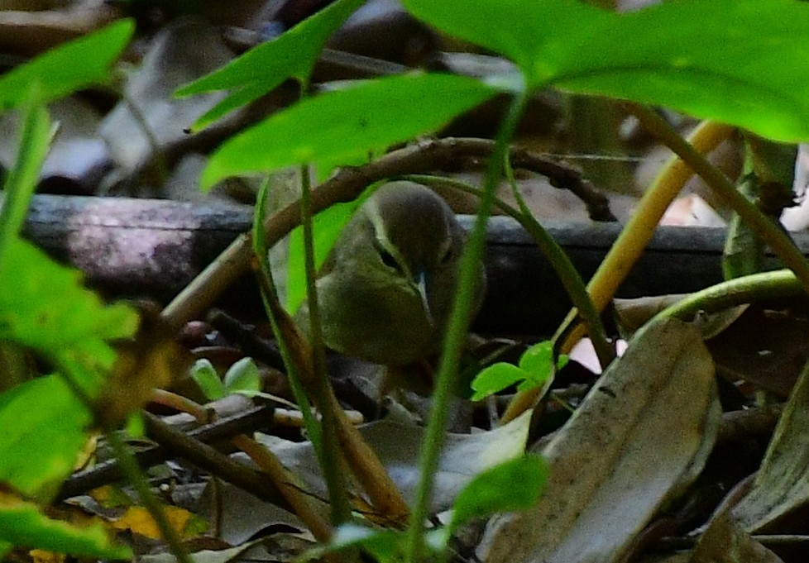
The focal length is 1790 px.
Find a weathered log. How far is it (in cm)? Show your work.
Position in the image: (204, 230)
Edge pixels: (25, 230), (806, 247)
Apparent size = √((806 - 25)² + (247 - 230)²) = 781 px
Actual size ≈ 29.7 cm
Distance = focal length · actual size / apparent size = 1790 · 29.7 / 781 = 68.1 cm
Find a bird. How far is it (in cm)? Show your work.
Position in the image: (393, 278)
Edge pixels: (360, 357), (429, 188)
Apparent size = √((429 - 360)² + (357 - 188)²) = 183 px
Actual size ≈ 7.3 cm
Distance = focal length · actual size / apparent size = 1790 · 7.3 / 183 = 71.4 cm
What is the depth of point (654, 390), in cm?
42.7
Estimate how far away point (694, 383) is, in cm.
43.0
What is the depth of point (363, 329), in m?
0.705
